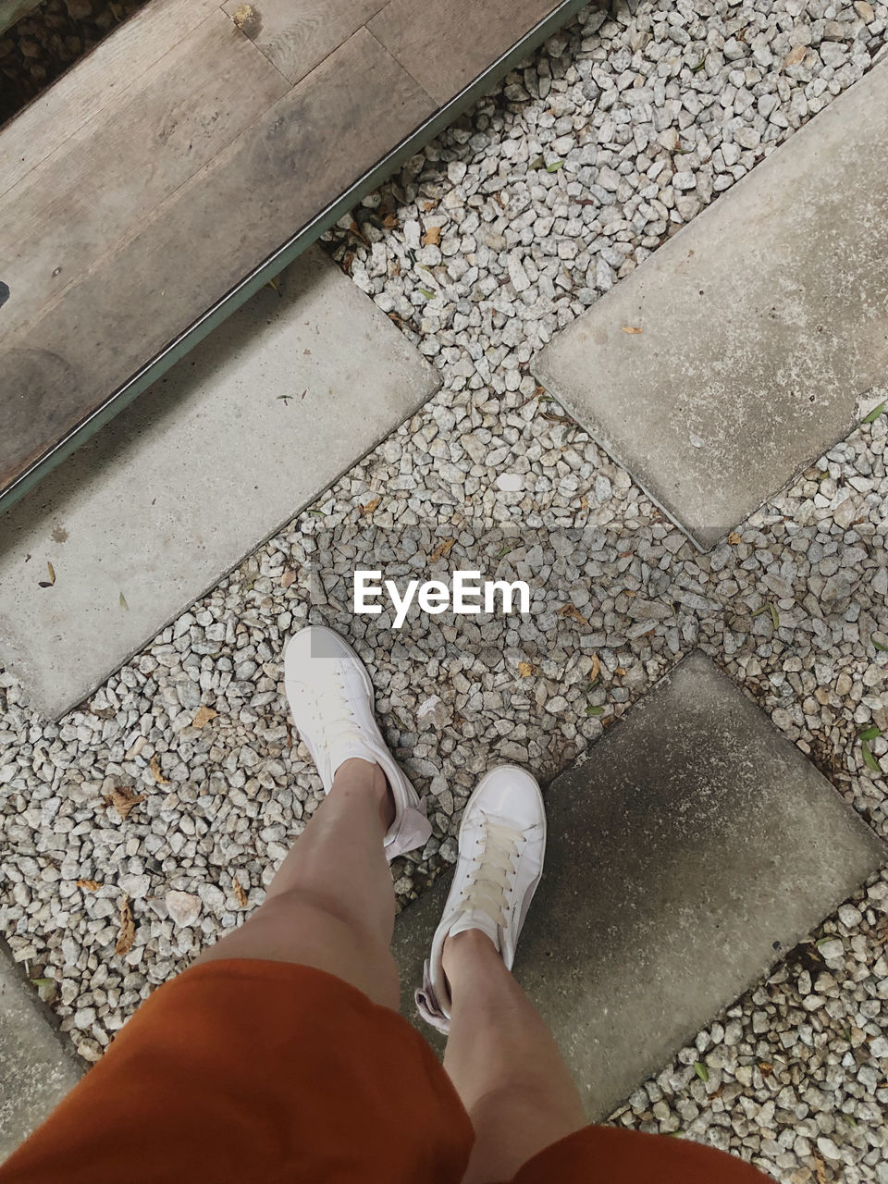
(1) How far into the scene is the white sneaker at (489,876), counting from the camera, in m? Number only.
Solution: 0.921
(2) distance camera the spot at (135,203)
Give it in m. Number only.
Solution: 0.884
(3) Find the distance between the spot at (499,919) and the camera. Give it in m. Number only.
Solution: 0.903
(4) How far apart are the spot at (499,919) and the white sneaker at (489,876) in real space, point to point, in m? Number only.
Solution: 0.040
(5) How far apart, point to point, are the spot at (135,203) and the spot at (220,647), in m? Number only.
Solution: 0.432
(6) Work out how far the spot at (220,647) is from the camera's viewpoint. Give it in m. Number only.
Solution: 1.002
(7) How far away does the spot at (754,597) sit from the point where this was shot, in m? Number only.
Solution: 0.972
